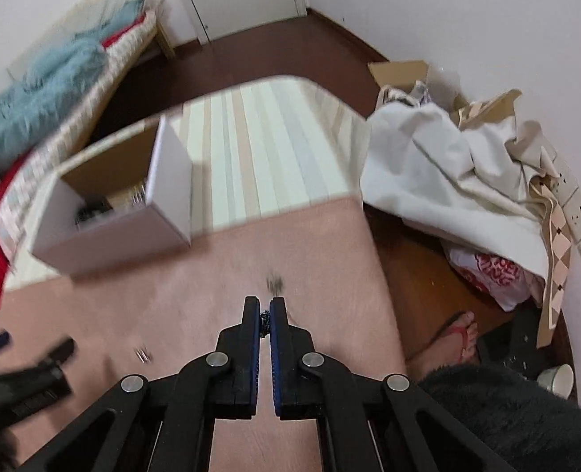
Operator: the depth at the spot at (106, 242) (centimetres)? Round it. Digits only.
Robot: 21
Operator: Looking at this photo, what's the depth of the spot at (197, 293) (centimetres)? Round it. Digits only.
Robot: 22
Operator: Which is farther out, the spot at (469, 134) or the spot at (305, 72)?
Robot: spot at (305, 72)
